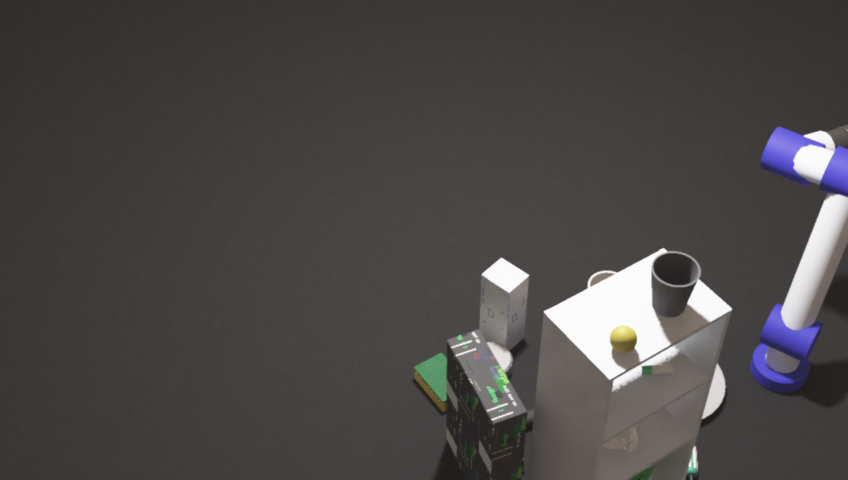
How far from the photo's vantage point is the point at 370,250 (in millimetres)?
2472

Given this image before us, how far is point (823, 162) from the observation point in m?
1.997

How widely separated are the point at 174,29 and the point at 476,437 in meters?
1.638

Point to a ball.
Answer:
(623, 339)

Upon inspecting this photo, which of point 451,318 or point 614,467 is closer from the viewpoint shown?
point 614,467

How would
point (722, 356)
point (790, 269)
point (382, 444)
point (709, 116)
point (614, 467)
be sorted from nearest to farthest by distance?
point (614, 467) → point (382, 444) → point (722, 356) → point (790, 269) → point (709, 116)

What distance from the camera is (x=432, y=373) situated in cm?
219.2

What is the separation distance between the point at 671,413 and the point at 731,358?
14.08 inches

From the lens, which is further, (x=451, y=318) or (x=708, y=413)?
(x=451, y=318)

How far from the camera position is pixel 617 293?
5.650ft

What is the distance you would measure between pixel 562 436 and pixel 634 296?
267 mm

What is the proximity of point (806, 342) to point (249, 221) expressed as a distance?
47.14 inches

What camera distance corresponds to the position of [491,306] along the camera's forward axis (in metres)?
2.204

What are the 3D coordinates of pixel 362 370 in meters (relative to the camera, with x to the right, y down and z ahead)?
(-0.121, 0.256, 2.242)

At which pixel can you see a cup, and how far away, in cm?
(676, 276), 169.6 cm

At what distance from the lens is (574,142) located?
271.6 cm

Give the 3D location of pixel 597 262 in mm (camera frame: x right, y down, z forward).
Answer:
(370, 48, 2440)

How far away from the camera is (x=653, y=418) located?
6.396ft

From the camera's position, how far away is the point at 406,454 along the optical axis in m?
2.103
